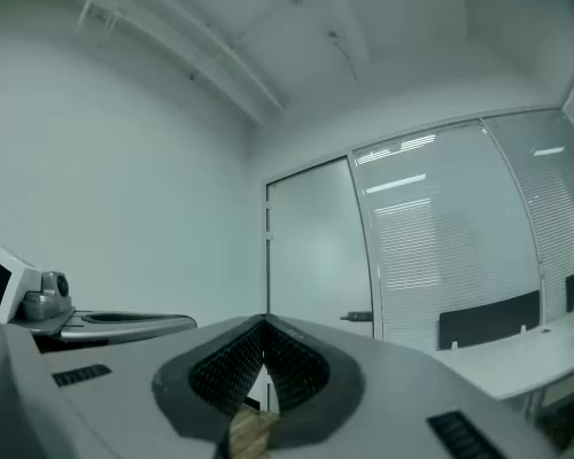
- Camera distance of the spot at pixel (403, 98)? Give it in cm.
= 127
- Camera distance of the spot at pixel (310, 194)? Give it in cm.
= 158
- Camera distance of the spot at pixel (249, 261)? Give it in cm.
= 171
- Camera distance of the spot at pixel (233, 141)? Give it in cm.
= 194
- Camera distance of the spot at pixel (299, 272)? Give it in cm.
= 145
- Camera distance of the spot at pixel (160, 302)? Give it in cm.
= 95
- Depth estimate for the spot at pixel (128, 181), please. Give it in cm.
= 88
